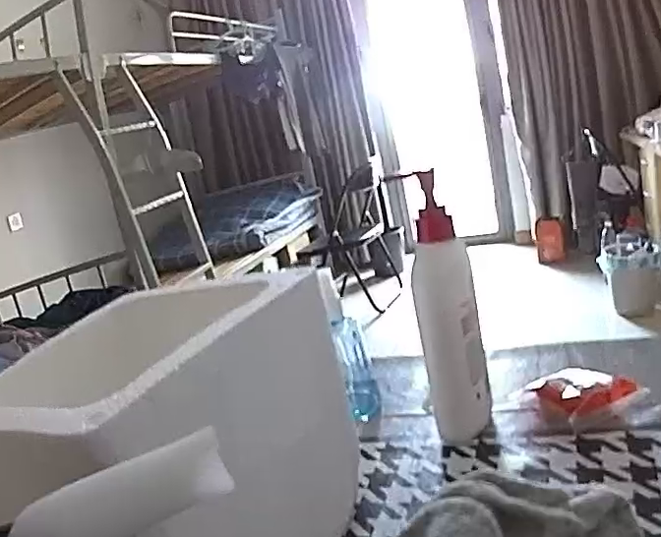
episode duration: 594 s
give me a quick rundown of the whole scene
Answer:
In front there's a patterned cloth with a white foam box, a pump bottle, a clear and red packet, a bluish bottle and a crumpled grey cloth. Behind it are metal bunk beds with a ladder, a dark folding chair and a bin. Bright light comes in through a gap between the curtains at the back.
What's the depth to the foam box at 282,437? In m, please. Format: JSON
Answer:
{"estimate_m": 0.30}
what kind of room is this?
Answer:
It looks like a dorm-style bedroom with metal bunk beds.
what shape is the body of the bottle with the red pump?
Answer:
tall, roughly cylindrical
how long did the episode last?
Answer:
The episode lasted 594 s.
How much distance separates the camera from the white pump bottle at 450,326? In m, please. Format: JSON
Answer:
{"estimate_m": 0.40}
